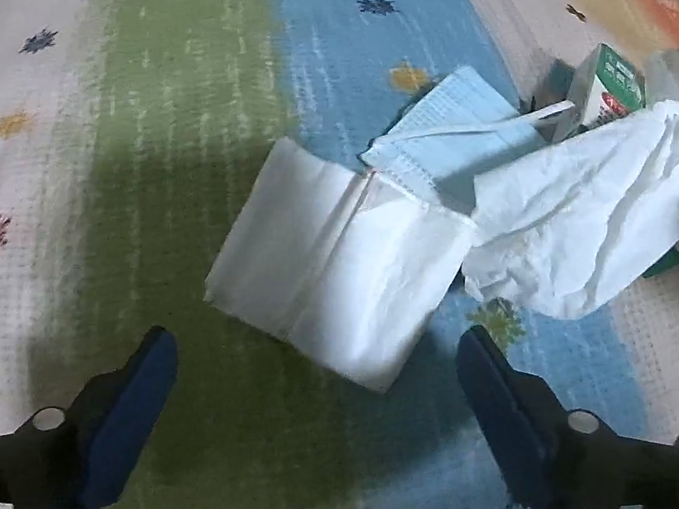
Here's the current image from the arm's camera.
Q: What distance separates the rough woven striped bedspread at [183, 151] from the camera? Use a full sentence.
A: The photo places the rough woven striped bedspread at a depth of 16.6 centimetres.
Q: How wide is the folded napkin, so I know how far to open the claw? Use a full sentence.
A: The folded napkin has a width of 7.0 centimetres.
